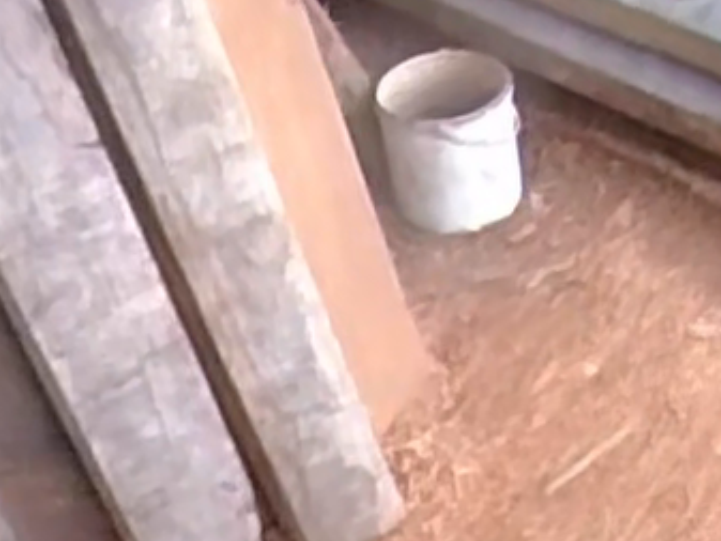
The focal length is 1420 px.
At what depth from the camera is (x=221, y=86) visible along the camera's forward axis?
3.986ft

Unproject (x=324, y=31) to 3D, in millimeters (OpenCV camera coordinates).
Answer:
(-46, -299, 1753)

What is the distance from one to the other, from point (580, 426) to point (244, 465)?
42.0 centimetres

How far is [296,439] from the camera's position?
1402mm

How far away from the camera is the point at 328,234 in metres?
1.52

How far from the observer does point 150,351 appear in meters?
1.28

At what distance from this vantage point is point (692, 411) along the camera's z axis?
1618 mm

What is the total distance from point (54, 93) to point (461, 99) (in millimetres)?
719

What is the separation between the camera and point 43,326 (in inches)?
47.50

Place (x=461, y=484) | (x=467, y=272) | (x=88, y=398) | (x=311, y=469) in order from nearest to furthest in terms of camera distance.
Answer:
(x=88, y=398)
(x=311, y=469)
(x=461, y=484)
(x=467, y=272)

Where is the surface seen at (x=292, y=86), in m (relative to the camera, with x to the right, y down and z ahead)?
(-0.069, -0.186, 1.426)

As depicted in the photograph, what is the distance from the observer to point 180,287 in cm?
129.2

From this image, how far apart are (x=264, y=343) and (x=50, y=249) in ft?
0.83

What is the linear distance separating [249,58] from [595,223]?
2.017 ft

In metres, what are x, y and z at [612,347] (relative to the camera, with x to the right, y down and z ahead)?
(0.303, 0.092, 1.697)

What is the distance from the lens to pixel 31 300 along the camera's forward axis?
119.7 cm

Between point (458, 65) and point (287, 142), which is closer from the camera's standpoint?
point (287, 142)

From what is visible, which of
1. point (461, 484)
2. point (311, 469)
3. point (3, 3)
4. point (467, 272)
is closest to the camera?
point (3, 3)

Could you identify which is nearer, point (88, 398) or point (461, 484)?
point (88, 398)

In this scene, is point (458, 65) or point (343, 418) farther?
point (458, 65)

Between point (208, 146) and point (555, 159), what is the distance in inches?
29.84

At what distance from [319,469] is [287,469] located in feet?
0.13

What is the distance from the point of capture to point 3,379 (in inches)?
51.12
